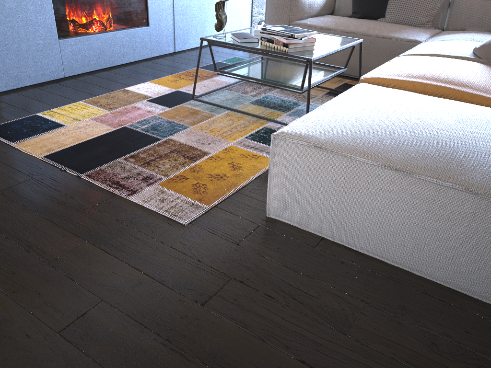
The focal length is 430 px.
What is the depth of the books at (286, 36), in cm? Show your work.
Opposite edges: (260, 33), (314, 38)
Physical span ≈ 31.0 cm
Span in pixels = √((314 - 260)² + (38 - 33)²) = 54 px
Distance from the camera = focal length × physical span / span in pixels = 430 × 31.0 / 54 = 246.9 cm
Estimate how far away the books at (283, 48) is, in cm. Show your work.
Opposite edges: (260, 43), (313, 48)
Physical span ≈ 31.1 cm
Span in pixels = √((313 - 260)² + (48 - 43)²) = 53 px
Distance from the camera = focal length × physical span / span in pixels = 430 × 31.1 / 53 = 252.3 cm
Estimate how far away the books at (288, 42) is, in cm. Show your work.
Opposite edges: (260, 40), (314, 43)
Physical span ≈ 31.3 cm
Span in pixels = √((314 - 260)² + (43 - 40)²) = 54 px
Distance from the camera = focal length × physical span / span in pixels = 430 × 31.3 / 54 = 249.2 cm
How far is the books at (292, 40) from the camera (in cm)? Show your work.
Opposite edges: (263, 36), (315, 39)
Physical span ≈ 30.4 cm
Span in pixels = √((315 - 263)² + (39 - 36)²) = 52 px
Distance from the camera = focal length × physical span / span in pixels = 430 × 30.4 / 52 = 251.4 cm
